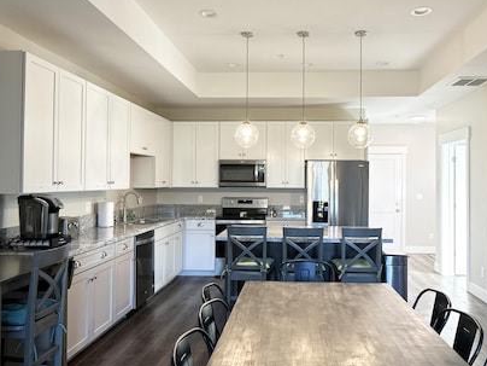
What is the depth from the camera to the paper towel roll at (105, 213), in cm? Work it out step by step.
Edge pixels: (105, 201), (105, 228)
True size across the view ≈ 30.6 cm
Size in pixels = 228 − 201 = 27 px
Focal length ≈ 400 px
Distance = focal length × true size ÷ size in pixels = 400 × 30.6 ÷ 27 = 453.3 cm
